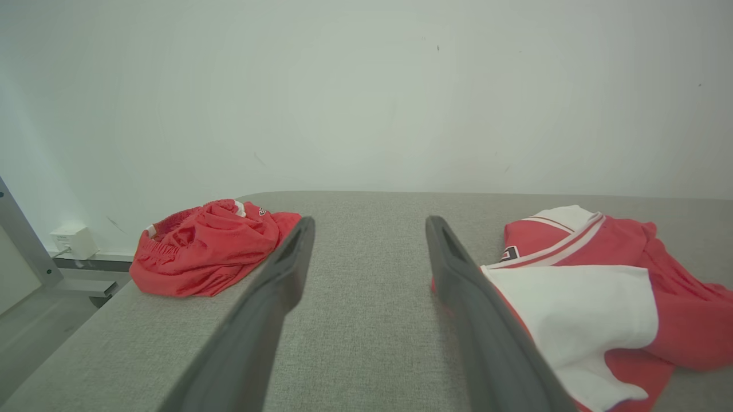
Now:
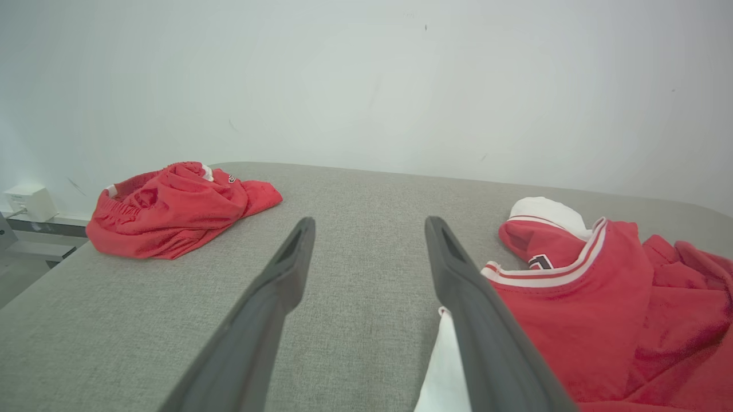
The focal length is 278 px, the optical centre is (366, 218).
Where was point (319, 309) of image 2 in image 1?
[358, 342]
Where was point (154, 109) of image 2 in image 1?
[185, 147]
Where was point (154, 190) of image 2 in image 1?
[192, 229]
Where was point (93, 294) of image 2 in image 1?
[140, 335]
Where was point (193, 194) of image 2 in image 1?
[229, 232]
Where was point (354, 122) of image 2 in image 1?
[373, 144]
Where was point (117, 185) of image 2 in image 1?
[155, 225]
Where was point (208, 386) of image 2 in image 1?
on the gripper
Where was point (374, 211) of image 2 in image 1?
[403, 235]
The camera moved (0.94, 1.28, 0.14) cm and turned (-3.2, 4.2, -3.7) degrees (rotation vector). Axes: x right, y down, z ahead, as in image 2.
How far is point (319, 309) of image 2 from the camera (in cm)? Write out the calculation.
In image 1: (358, 342)
Lens distortion: small
Without the rotation = (358, 342) rotated by (3.2, -4.2, 3.7) degrees = (331, 323)
Parallax in y = 323 − 309 = 14 px
Pixels from centre = 323 − 218 = 105 px
Depth = (focal length × move down − pixels from centre × move ahead) ÷ parallax = (278 × 1.28 − 105 × 0.14) ÷ 14 = (355.84 − 14.7) ÷ 14 = 341.14 ÷ 14 = 24.4 cm
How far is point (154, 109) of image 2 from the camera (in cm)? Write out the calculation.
In image 1: (185, 147)
Lens distortion: small
Without the rotation = (185, 147) rotated by (3.2, -4.2, 3.7) degrees = (157, 113)
Parallax in y = 113 − 109 = 4 px, too small to triangulate
Estimated depth ≈ 60.2 cm
